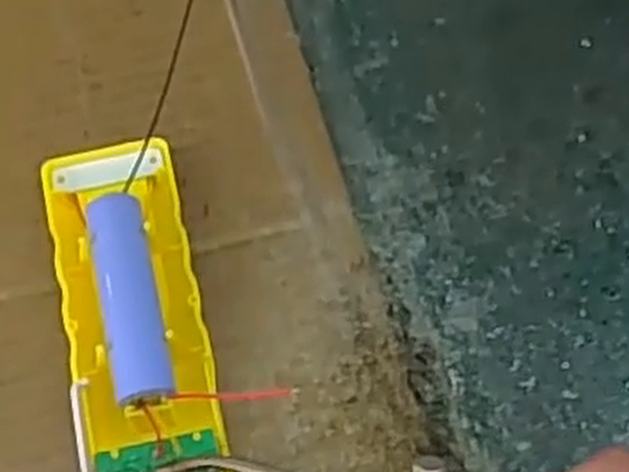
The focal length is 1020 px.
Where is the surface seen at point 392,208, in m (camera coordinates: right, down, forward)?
(0.026, -0.009, 0.346)

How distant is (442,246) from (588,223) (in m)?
0.050

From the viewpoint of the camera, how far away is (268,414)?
1.046ft

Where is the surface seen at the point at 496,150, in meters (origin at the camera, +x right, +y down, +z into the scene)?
(0.062, -0.029, 0.355)

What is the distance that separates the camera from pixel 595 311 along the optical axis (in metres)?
0.341

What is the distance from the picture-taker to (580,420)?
330 millimetres

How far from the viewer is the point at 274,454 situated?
315 mm

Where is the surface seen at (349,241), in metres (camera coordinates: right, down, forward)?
(0.011, 0.002, 0.336)

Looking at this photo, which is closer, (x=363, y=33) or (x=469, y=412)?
(x=469, y=412)

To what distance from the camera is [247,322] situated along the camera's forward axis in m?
0.327

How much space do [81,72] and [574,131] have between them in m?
0.171

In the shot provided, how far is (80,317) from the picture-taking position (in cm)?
30.5

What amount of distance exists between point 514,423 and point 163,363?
11.5 cm

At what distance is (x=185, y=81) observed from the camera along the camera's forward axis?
347mm

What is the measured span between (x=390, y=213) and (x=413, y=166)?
0.020 meters

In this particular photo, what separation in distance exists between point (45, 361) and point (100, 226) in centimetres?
4.8

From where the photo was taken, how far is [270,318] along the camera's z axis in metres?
0.328

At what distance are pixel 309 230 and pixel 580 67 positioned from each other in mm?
114

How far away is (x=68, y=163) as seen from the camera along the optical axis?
324 millimetres
